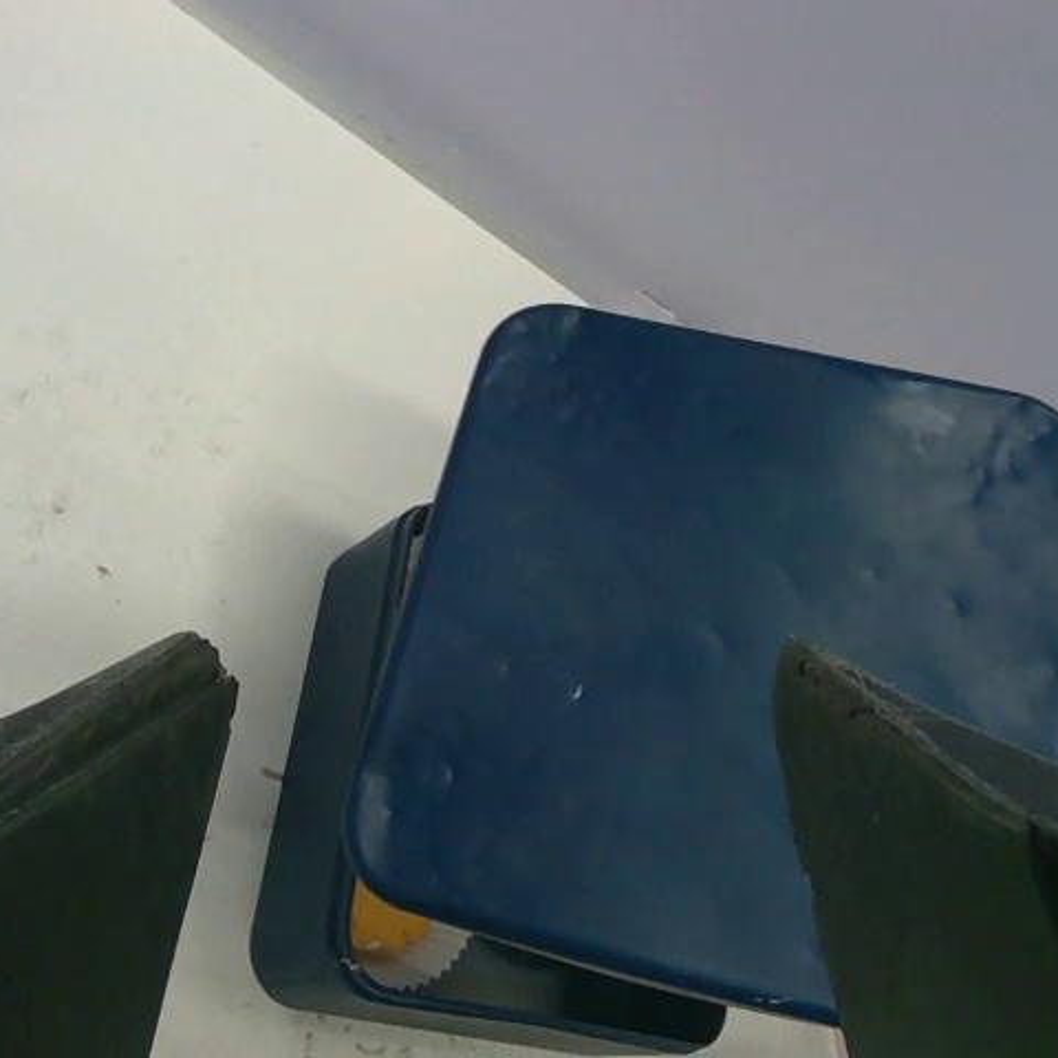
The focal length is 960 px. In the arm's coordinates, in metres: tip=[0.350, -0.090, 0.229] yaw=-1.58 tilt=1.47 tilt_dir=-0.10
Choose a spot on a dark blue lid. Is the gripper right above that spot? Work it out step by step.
Dark blue lid: at (719, 494)
Where the gripper would land: (29, 873)
Error right in the image ~ 0.106 m
Error up in the image ~ 0.093 m
Image right, in the arm's axes = (cos(yaw), sin(yaw)) = (cos(-1.58), sin(-1.58)) = (-0.009, -1.000)
Image up, in the arm's axes = (-sin(yaw), cos(yaw)) = (1.000, -0.009)
Move = error right * image right + error up * image up = 0.106 * (-0.009, -1.000) + 0.093 * (1.000, -0.009) = (0.092, -0.107) m
Target = tip + move = (0.350, -0.090) + (0.092, -0.107) = (0.442, -0.197) m
Length of the move = sqrt(0.092**2 + (-0.107)**2) = 0.141 m
Lined up (within 0.02 m)? 0.141 >= 0.02, so no
